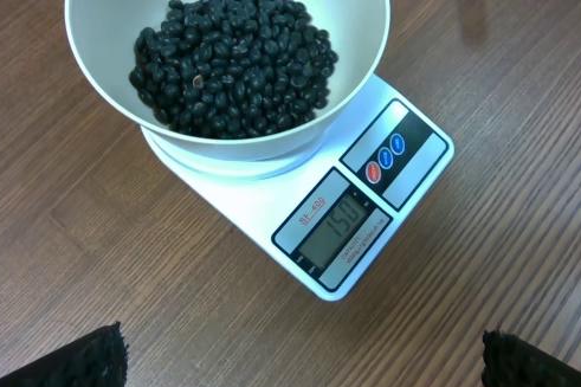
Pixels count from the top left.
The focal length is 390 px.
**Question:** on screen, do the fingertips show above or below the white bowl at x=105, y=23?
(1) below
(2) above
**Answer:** 1

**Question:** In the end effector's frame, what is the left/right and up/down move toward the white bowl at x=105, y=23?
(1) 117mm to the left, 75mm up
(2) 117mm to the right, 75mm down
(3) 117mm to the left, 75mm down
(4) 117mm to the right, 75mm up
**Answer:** 1

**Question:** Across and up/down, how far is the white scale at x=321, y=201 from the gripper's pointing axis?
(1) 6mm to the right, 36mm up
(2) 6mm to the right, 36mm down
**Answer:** 2

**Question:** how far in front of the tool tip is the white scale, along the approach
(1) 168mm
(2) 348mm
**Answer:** 1

